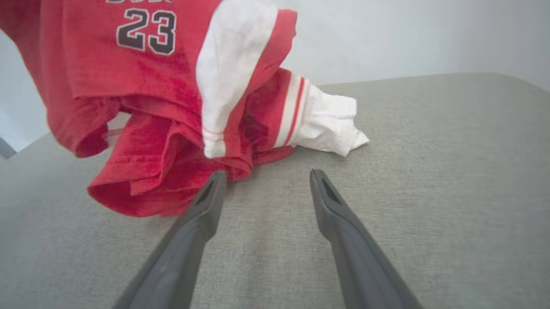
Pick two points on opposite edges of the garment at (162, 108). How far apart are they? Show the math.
Real size ≈ 24.4 cm
Opposite edges: (45, 108), (356, 108)
Apparent size = 356 - 45 = 311 px
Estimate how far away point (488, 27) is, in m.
0.423
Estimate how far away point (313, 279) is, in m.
0.149
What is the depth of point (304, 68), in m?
0.550
